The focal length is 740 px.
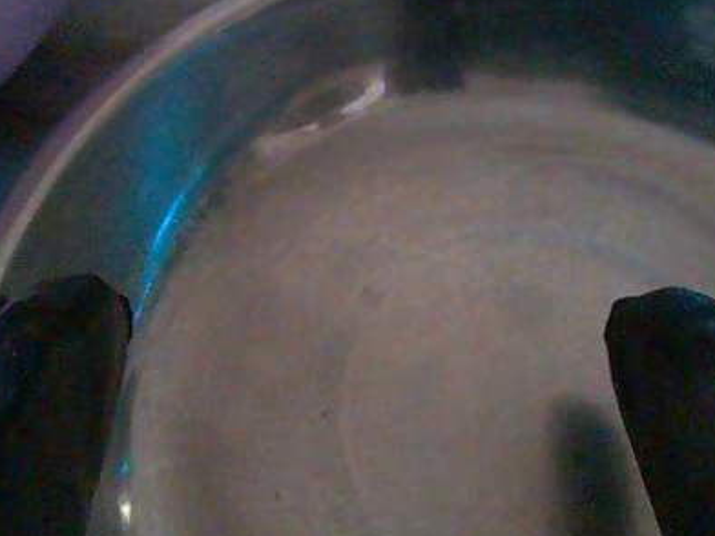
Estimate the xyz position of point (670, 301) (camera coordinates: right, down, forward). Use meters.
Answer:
(0.038, 0.004, 0.090)

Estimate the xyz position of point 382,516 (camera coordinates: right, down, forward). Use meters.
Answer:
(0.004, 0.037, 0.108)

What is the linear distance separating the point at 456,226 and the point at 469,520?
0.050 m

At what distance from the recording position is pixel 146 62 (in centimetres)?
11.9

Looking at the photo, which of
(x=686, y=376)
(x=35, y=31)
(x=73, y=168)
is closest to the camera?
(x=686, y=376)

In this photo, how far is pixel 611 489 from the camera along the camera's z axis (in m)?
0.112

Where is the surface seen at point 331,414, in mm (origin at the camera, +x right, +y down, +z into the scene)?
(-4, 23, 117)

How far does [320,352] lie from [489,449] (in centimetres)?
3.1

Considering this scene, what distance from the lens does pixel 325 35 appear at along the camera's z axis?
135 millimetres

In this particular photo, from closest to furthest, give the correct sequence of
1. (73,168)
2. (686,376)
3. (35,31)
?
(686,376) → (73,168) → (35,31)

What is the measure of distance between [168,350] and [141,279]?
1.3cm

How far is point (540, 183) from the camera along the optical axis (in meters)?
0.137

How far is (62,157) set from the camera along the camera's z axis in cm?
10.7

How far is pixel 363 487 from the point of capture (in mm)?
110

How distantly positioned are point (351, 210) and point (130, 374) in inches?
1.86

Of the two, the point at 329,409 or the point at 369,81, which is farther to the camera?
the point at 369,81

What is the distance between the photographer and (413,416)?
4.61 inches

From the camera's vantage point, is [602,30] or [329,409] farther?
[602,30]

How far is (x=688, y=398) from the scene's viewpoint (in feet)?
0.260

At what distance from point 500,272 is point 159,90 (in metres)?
0.065

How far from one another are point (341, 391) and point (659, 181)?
0.071 m

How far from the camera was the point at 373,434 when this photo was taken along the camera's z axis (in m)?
0.115

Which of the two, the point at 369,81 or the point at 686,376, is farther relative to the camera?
the point at 369,81
